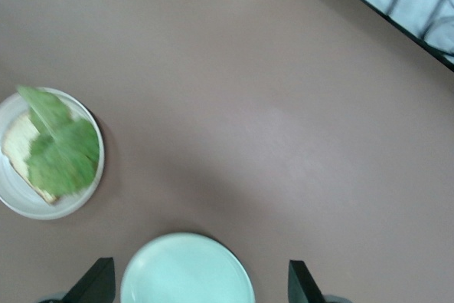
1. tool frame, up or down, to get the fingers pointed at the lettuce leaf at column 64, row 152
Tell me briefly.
You'd move up.
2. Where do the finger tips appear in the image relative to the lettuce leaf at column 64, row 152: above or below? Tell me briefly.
In the image, the finger tips are below the lettuce leaf at column 64, row 152.
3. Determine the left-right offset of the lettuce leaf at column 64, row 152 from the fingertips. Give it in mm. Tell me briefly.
I'd say 227 millimeters left.
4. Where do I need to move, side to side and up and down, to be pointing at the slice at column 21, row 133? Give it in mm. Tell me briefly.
Go 307 millimeters left and 66 millimeters up.
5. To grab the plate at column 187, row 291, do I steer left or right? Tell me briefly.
I'd say left.
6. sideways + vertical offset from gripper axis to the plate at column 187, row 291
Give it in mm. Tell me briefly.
Move 43 millimeters left and 175 millimeters down.
